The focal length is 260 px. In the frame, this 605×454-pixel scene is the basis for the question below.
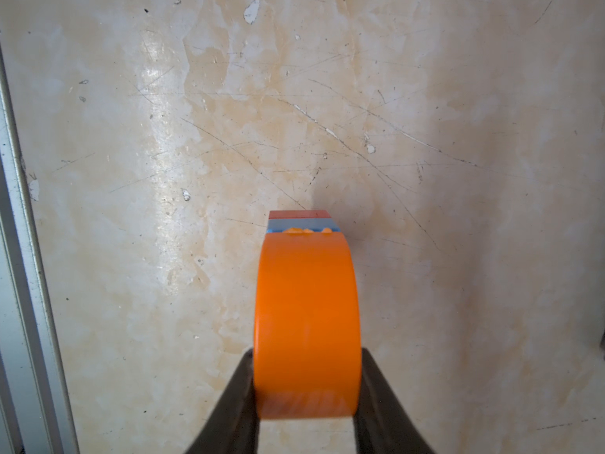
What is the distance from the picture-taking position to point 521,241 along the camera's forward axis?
23.4 centimetres

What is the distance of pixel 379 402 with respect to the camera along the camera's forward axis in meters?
0.071

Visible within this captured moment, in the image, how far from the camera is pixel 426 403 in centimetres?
26.7

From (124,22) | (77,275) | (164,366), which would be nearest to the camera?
(124,22)

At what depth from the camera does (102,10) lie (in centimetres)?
16.7

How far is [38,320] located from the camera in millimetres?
209

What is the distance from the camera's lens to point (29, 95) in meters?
0.174

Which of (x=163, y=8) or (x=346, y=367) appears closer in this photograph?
(x=346, y=367)

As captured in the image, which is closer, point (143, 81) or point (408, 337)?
point (143, 81)

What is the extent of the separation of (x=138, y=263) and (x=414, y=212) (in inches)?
8.85

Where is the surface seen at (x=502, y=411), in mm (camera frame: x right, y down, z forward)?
(211, 182, 279)

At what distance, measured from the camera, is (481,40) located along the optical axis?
19.1 centimetres

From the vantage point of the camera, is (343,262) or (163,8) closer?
(343,262)

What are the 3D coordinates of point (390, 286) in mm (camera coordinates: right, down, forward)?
(78, 49, 232)

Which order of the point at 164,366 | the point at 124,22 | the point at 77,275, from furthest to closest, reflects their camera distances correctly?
the point at 164,366
the point at 77,275
the point at 124,22

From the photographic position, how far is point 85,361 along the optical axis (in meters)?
0.222

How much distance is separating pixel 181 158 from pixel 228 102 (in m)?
0.051

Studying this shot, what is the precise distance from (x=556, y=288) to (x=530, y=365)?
0.080 metres

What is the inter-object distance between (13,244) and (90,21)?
15.9 centimetres

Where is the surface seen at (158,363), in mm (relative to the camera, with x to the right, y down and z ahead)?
(-124, 110, 228)

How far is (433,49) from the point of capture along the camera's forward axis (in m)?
0.190

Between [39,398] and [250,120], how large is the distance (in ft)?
0.922

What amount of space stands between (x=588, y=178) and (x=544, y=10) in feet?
0.444
